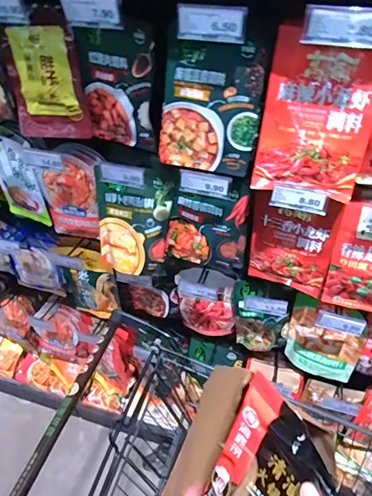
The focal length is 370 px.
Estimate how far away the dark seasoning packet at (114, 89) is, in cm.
69.9
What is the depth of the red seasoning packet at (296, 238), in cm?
81.0
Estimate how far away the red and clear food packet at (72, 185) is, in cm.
90.3
